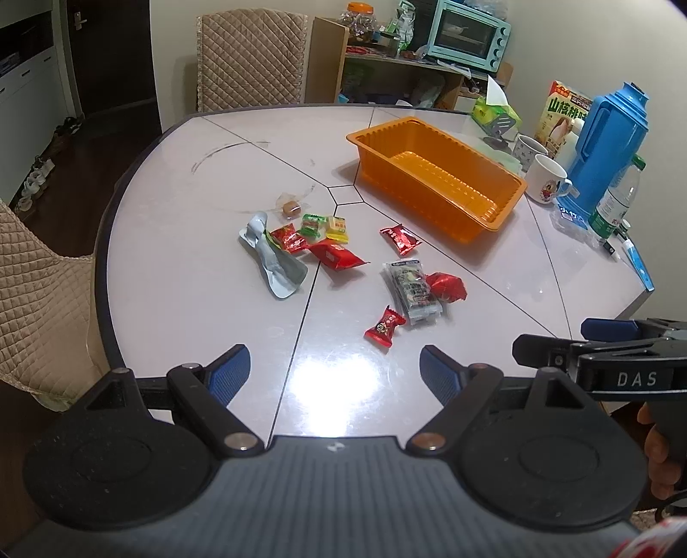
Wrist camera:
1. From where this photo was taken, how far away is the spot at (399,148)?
Roughly 23.4 inches from the viewpoint.
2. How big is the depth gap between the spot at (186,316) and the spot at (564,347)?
Depth difference is 7.4 inches.
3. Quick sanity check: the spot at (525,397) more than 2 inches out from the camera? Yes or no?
Yes.
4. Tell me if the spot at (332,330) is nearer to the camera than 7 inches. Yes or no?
No.
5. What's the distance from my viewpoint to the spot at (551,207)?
The spot at (551,207) sits about 23.3 inches away.
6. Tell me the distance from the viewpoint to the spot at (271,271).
Estimated at 14.5 inches.
